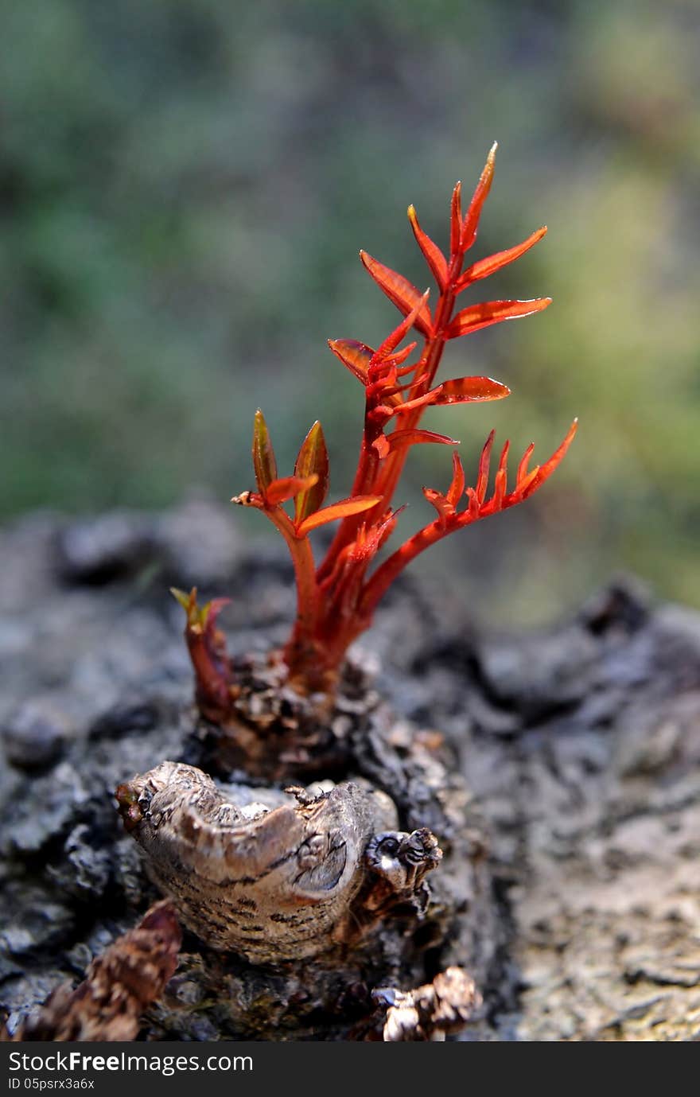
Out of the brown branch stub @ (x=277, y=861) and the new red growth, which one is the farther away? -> The new red growth
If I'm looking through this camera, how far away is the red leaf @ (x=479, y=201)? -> 6.2 in
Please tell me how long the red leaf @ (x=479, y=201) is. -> 0.5 in
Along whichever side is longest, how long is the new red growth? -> 2.6 in
